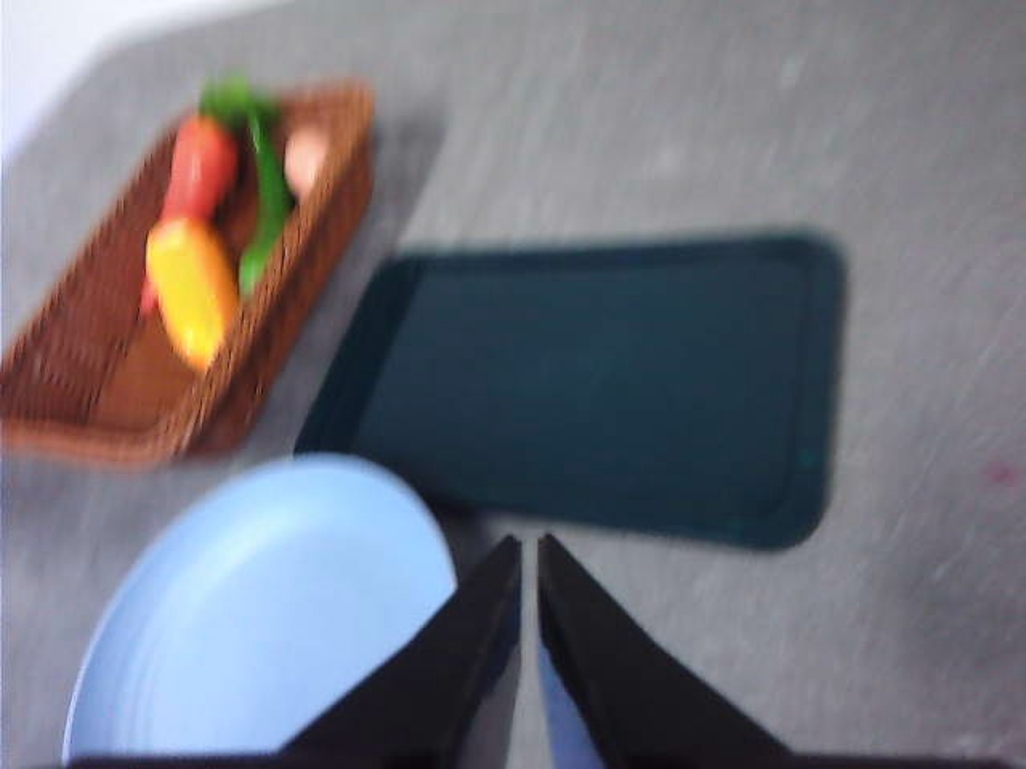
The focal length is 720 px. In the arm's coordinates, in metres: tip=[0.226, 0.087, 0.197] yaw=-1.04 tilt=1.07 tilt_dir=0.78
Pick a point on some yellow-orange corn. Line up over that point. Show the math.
Yellow-orange corn: pixel (189, 289)
Spot straight below the gripper: (731, 747)
Offset right in the picture ≈ -0.268 m
Offset up in the picture ≈ 0.256 m
Picture right, in the arm's axes = (cos(yaw), sin(yaw)) = (cos(-1.04), sin(-1.04)) = (0.506, -0.862)
Picture up, in the arm's axes = (-sin(yaw), cos(yaw)) = (0.862, 0.506)
Move = offset right × picture right + offset up × picture up = -0.268 × (0.506, -0.862) + 0.256 × (0.862, 0.506) = (0.085, 0.361) m
Target = tip + move = (0.226, 0.087) + (0.085, 0.361) = (0.311, 0.448) m
Length of the move = √(0.085² + 0.361²) = 0.371 m
Already lined up (within 0.02 m)? 0.371 ≥ 0.02, so no
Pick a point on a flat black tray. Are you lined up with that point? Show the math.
Flat black tray: pixel (601, 386)
Spot straight below the gripper: (731, 747)
Offset right in the picture ≈ -0.033 m
Offset up in the picture ≈ 0.155 m
Picture right, in the arm's axes = (cos(yaw), sin(yaw)) = (cos(-1.04), sin(-1.04)) = (0.506, -0.862)
Picture up, in the arm's axes = (-sin(yaw), cos(yaw)) = (0.862, 0.506)
Move = offset right × picture right + offset up × picture up = -0.033 × (0.506, -0.862) + 0.155 × (0.862, 0.506) = (0.117, 0.107) m
Target = tip + move = (0.226, 0.087) + (0.117, 0.107) = (0.343, 0.194) m
Length of the move = √(0.117² + 0.107²) = 0.159 m
Lined up (within 0.02 m)? 0.159 ≥ 0.02, so no
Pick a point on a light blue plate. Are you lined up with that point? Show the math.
Light blue plate: pixel (258, 601)
Spot straight below the gripper: (731, 747)
Offset right in the picture ≈ -0.216 m
Offset up in the picture ≈ 0.078 m
Picture right, in the arm's axes = (cos(yaw), sin(yaw)) = (cos(-1.04), sin(-1.04)) = (0.506, -0.862)
Picture up, in the arm's axes = (-sin(yaw), cos(yaw)) = (0.862, 0.506)
Move = offset right × picture right + offset up × picture up = -0.216 × (0.506, -0.862) + 0.078 × (0.862, 0.506) = (-0.042, 0.226) m
Target = tip + move = (0.226, 0.087) + (-0.042, 0.226) = (0.184, 0.313) m
Length of the move = √((-0.042)² + 0.226²) = 0.230 m
Lined up (within 0.02 m)? 0.230 ≥ 0.02, so no
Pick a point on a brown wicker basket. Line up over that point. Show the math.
Brown wicker basket: pixel (96, 377)
Spot straight below the gripper: (731, 747)
Offset right in the picture ≈ -0.354 m
Offset up in the picture ≈ 0.230 m
Picture right, in the arm's axes = (cos(yaw), sin(yaw)) = (cos(-1.04), sin(-1.04)) = (0.506, -0.862)
Picture up, in the arm's axes = (-sin(yaw), cos(yaw)) = (0.862, 0.506)
Move = offset right × picture right + offset up × picture up = -0.354 × (0.506, -0.862) + 0.230 × (0.862, 0.506) = (0.019, 0.422) m
Target = tip + move = (0.226, 0.087) + (0.019, 0.422) = (0.245, 0.509) m
Length of the move = √(0.019² + 0.422²) = 0.422 m
Already lined up (within 0.02 m)? 0.422 ≥ 0.02, so no
